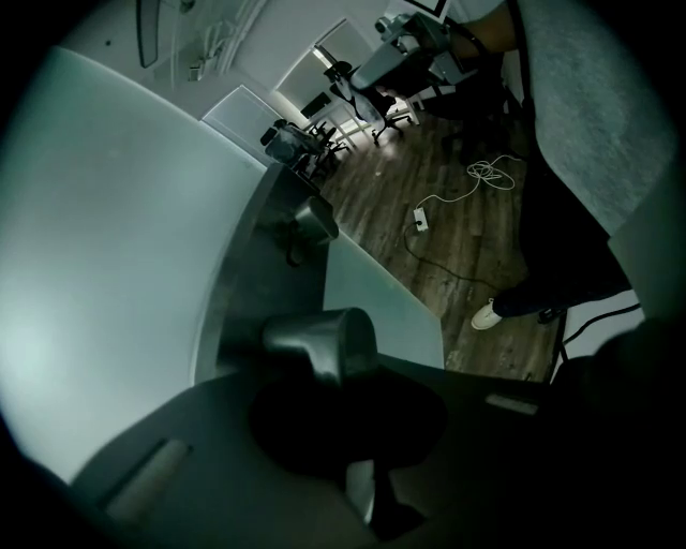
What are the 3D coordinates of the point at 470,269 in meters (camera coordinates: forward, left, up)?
(0.821, -0.748, 0.001)

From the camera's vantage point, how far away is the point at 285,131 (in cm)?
203.7

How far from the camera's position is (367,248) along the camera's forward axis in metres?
1.389

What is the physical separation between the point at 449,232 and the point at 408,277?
0.423 m

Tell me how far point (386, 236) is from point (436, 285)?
0.583 metres

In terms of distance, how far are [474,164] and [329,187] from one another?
1.888m

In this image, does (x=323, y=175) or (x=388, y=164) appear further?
(x=323, y=175)

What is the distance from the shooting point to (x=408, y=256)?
1110mm

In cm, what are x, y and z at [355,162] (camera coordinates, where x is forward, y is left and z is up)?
(212.7, -16.7, 158.4)

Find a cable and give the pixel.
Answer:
(449, 201)

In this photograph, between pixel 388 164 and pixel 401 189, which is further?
pixel 388 164

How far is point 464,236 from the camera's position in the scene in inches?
35.52

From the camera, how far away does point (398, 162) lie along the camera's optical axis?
1.567 meters

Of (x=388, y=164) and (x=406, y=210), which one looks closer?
(x=406, y=210)

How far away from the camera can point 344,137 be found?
2338mm

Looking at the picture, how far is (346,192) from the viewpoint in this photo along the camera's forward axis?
1.939 metres

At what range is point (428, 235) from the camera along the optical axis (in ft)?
3.516

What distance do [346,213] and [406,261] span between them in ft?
3.134
